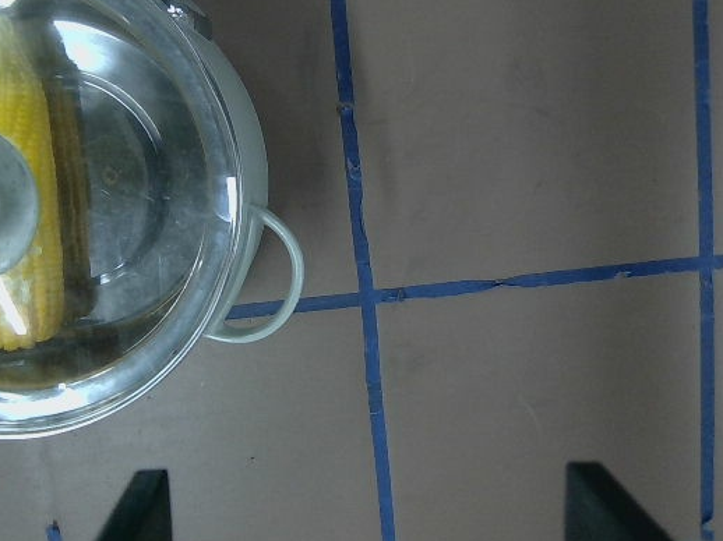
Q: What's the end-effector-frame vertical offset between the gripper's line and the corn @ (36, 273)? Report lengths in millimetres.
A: up by 27 mm
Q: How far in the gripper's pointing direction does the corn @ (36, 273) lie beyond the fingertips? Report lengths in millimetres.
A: approximately 178 mm
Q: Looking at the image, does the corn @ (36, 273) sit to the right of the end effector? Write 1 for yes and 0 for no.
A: 0
